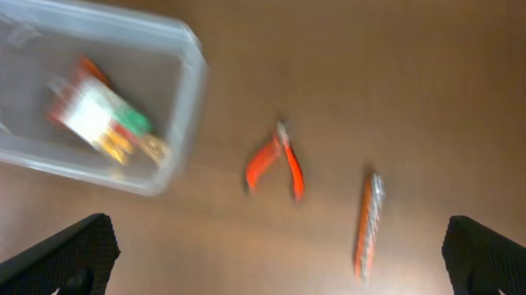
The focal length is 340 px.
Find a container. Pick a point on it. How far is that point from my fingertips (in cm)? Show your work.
Where the fingertips would meet: pixel (275, 231), depth ≈ 9.5 cm
Container: pixel (38, 28), depth ≈ 49.4 cm
Forward = object depth − fingertip depth = 49.4 − 9.5 = 39.9 cm
Right of the fingertips ≈ -34.5 cm
Down from the fingertips ≈ -14.8 cm
Straight-line distance = √(forward² + right² + down²) = √(39.9² + (-34.5)² + (-14.8)²) = 54.8 cm
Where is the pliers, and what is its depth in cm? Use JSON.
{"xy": [277, 144], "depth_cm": 46.3}
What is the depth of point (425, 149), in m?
0.459
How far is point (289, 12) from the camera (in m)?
0.490
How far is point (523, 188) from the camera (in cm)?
44.9
